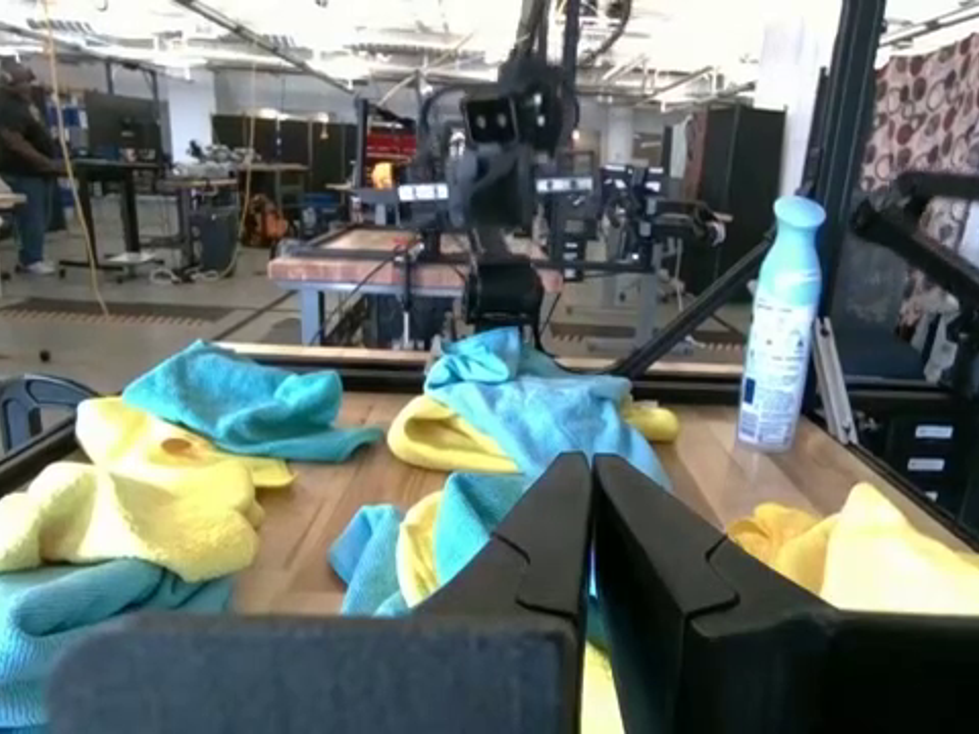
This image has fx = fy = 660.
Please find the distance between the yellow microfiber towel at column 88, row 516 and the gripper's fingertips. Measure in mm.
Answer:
~341 mm.
